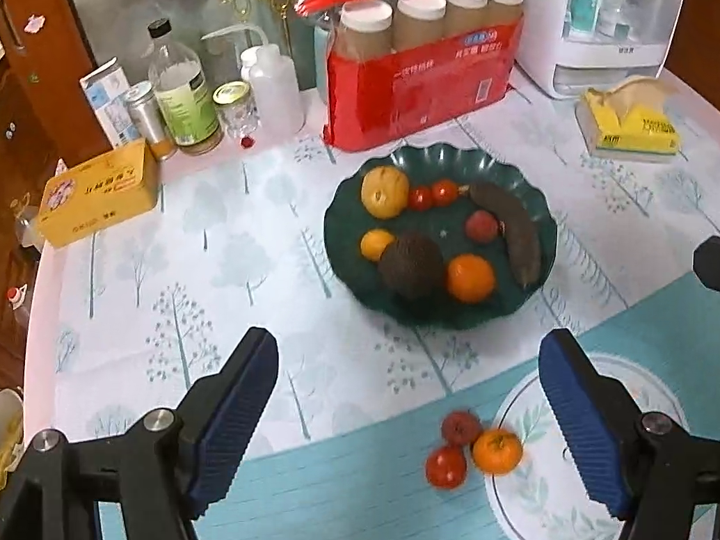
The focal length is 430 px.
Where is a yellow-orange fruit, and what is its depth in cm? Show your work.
Location: (383, 190)
Edges: (385, 165), (385, 220)
Apparent span = 220 − 165 = 55 px
Physical span ≈ 5.6 cm
Distance = focal length × physical span ÷ apparent span = 430 × 5.6 ÷ 55 = 43.8 cm
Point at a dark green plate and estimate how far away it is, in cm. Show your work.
Location: (517, 185)
Edges: (322, 227), (557, 244)
Apparent span = √((557 − 322)² + (244 − 227)²) = 236 px
Physical span ≈ 24.1 cm
Distance = focal length × physical span ÷ apparent span = 430 × 24.1 ÷ 236 = 43.9 cm
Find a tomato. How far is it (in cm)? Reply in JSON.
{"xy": [446, 467], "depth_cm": 28.3}
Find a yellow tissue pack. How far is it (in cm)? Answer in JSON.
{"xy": [632, 122], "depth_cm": 50.0}
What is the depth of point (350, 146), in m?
0.532
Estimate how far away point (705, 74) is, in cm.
165.7
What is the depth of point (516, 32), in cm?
50.9
